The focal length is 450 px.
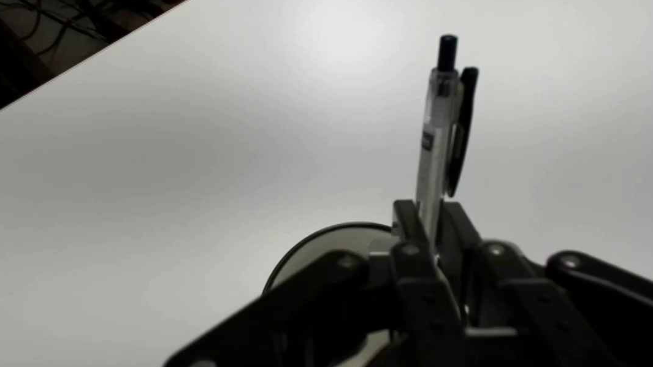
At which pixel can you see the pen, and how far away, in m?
(438, 141), 0.156 m

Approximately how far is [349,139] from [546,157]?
0.15 m

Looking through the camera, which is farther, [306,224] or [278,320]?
[306,224]

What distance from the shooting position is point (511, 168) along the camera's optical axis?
12.92 inches

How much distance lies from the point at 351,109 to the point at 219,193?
11.6cm

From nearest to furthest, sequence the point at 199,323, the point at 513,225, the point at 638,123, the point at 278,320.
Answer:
the point at 278,320, the point at 199,323, the point at 513,225, the point at 638,123

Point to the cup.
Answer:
(338,241)

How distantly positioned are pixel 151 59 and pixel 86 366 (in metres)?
0.22

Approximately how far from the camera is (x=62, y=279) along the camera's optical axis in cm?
30.0

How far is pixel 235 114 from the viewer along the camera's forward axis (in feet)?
1.13

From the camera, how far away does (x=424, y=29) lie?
37.5cm

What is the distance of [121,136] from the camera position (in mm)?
338

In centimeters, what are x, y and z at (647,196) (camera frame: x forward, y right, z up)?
(32.0, 23.6, -1.0)

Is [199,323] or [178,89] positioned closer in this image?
[199,323]

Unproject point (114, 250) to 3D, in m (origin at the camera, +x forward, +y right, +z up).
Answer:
(0.307, -0.140, -0.045)

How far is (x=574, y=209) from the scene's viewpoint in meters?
0.32

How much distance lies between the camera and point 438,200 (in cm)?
16.5

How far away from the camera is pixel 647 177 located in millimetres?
326
